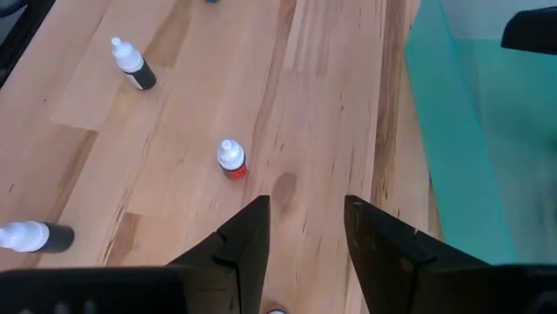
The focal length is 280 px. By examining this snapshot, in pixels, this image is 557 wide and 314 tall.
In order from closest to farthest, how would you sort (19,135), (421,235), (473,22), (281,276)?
(421,235), (281,276), (19,135), (473,22)

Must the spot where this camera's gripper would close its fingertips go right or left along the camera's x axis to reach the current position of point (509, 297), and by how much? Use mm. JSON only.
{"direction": "right", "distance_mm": 20}

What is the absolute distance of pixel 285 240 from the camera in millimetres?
201

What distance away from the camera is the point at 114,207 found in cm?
20.5

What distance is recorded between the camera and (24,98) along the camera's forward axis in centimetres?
23.2

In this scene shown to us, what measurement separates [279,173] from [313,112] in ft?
0.195

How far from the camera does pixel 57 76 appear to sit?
240mm

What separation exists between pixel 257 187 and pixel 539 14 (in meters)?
0.201

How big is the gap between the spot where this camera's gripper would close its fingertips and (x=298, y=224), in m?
0.100

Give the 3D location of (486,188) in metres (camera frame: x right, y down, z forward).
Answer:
(0.115, 0.017, 0.158)

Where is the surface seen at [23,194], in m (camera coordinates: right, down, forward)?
(-0.190, 0.027, 0.205)

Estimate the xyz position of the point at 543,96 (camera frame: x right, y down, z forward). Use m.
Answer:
(0.231, -0.055, 0.249)

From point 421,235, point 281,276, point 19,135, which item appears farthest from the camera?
point 19,135

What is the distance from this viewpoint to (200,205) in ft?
0.681

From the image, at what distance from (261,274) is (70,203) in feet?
0.624

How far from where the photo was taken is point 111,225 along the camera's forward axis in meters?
0.200

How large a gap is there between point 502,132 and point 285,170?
0.187 meters

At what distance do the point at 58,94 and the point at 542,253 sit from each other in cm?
39.6

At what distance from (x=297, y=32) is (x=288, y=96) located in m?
0.069

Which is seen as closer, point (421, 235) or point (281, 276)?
point (421, 235)

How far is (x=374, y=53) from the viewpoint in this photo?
259 millimetres

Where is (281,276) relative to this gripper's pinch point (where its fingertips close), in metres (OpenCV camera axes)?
(-0.012, 0.062, 0.084)

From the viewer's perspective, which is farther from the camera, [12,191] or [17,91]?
[17,91]

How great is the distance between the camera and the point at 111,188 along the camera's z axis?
20.9cm

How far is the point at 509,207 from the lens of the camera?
214mm

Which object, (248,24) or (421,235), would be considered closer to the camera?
(421,235)

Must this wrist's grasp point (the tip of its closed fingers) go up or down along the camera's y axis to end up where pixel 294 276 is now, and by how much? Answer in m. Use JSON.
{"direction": "down", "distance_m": 0.062}
